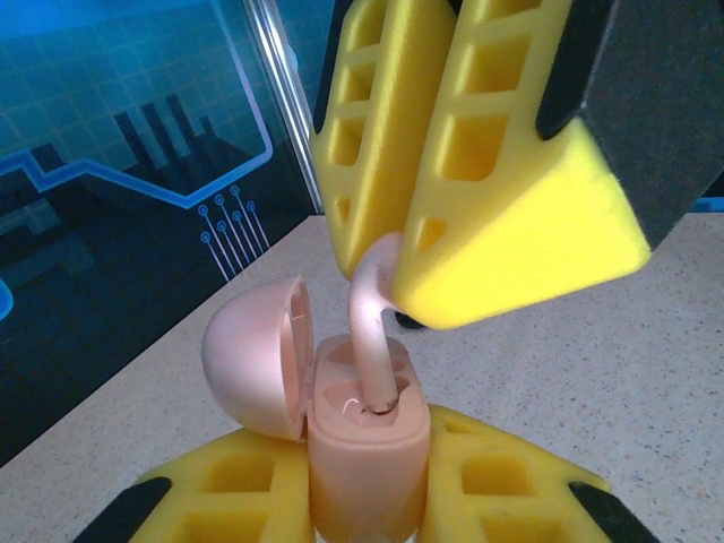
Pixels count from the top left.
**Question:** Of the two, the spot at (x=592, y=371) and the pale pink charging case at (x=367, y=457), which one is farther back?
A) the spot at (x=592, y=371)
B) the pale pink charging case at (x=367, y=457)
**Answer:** A

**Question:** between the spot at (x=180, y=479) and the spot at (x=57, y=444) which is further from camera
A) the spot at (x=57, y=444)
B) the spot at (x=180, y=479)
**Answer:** A

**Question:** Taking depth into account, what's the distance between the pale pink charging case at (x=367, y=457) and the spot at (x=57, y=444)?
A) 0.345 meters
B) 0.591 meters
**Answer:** B

